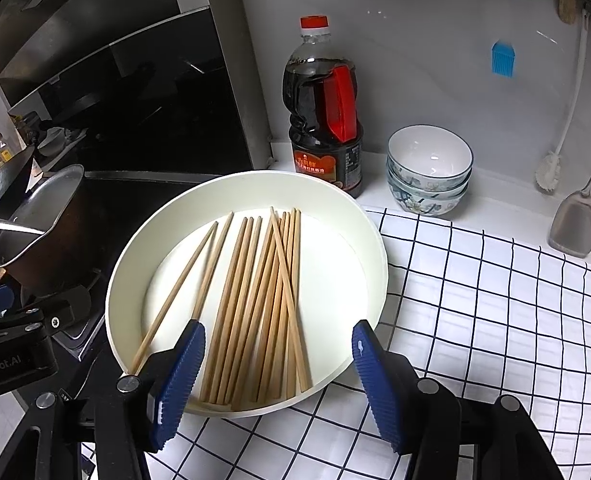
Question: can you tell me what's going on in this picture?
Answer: a robot gripper with blue pads is over a kitchen counter with a big pale basin of wooden sticks, a bottle of dark liquid, some stacked bowls and a stove on the left.

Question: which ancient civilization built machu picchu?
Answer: the inca built it in the 15th century.

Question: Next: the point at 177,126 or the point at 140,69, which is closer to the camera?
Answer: That's the point at 140,69.

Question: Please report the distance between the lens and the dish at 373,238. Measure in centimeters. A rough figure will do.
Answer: Depth: 29 centimeters.

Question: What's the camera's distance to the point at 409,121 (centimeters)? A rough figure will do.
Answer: Approximately 40 centimeters.

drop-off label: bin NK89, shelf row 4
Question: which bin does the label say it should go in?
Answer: bin NK89

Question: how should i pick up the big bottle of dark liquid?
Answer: by its red handle, keeping it upright

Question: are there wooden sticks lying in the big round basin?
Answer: yes, a bunch of them

